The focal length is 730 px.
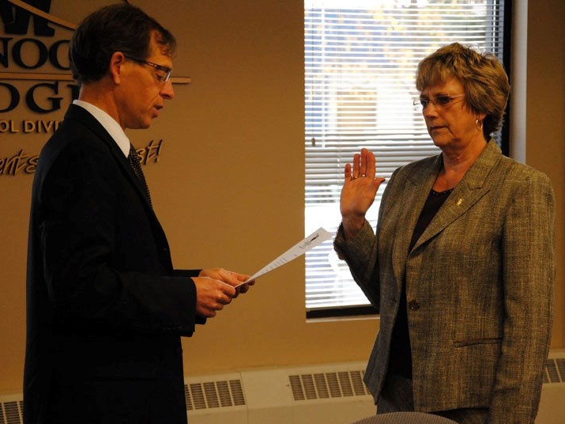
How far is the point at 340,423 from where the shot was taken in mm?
3727

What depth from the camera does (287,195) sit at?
148 inches

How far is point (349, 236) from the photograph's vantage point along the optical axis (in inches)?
88.5

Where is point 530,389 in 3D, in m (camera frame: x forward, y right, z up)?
(1.90, 0.64, -0.46)

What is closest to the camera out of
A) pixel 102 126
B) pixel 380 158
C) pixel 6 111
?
pixel 102 126

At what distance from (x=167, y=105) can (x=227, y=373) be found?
1.37 m

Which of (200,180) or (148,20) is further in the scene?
(200,180)

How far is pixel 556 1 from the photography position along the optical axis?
3.99 meters

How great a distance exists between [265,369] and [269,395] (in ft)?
0.50

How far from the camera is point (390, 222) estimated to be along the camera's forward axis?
7.26ft

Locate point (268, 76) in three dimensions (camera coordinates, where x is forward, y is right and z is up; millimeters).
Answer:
(3713, -72, 686)

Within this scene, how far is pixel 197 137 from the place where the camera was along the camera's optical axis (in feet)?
11.9

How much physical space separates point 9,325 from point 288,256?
2.08m

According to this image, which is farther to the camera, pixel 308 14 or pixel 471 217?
pixel 308 14

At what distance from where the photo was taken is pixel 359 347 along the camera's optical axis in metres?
3.93

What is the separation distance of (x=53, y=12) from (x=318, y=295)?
196cm

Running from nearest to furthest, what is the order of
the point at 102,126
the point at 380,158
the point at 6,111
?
1. the point at 102,126
2. the point at 6,111
3. the point at 380,158

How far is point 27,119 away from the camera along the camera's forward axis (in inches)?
134

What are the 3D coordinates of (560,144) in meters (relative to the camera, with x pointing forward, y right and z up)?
(4.06, 1.54, 0.38)

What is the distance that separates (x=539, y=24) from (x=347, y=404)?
2.28 meters

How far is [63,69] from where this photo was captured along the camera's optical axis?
3425 mm

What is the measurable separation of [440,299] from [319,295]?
2037 millimetres
